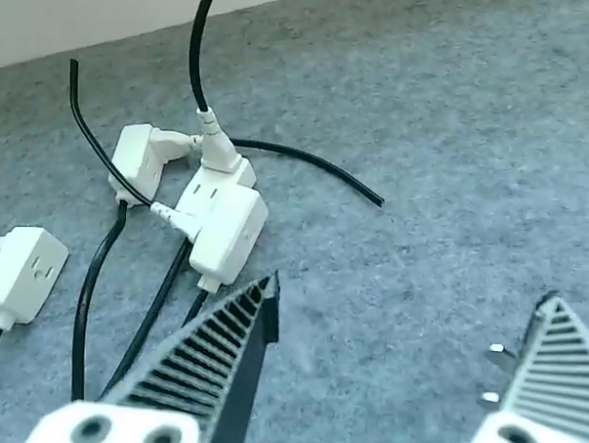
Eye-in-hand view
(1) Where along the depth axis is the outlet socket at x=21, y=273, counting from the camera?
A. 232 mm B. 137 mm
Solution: A
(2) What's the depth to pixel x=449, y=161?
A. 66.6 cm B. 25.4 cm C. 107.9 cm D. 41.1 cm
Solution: B
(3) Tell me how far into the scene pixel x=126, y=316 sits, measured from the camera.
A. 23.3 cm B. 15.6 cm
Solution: A
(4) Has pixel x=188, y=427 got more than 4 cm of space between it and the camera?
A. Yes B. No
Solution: A
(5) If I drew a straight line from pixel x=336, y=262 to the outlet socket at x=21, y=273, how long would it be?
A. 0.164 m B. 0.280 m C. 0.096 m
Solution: A
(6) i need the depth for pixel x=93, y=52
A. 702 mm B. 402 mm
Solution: B
